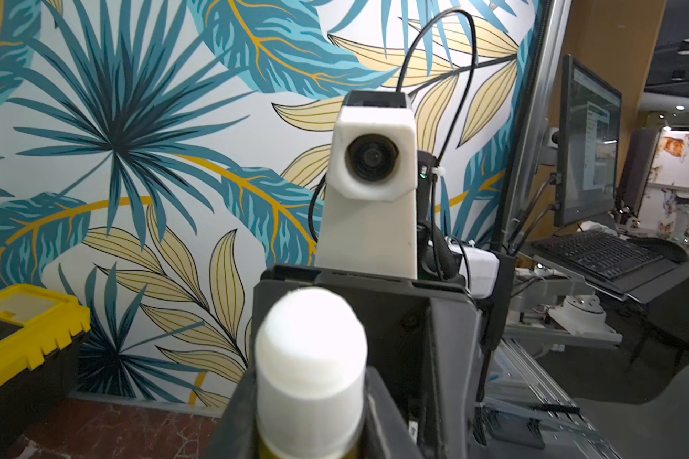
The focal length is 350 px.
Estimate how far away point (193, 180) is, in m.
0.678
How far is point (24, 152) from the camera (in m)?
0.672
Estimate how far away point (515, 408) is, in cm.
77.4
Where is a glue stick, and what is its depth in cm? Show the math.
Pixel: (310, 350)
Endpoints: (256, 393), (363, 393)
Apparent size = 363 - 256 = 107 px
Physical size ≈ 2.1 cm
Depth = focal length · physical size / apparent size = 350 · 2.1 / 107 = 6.9 cm
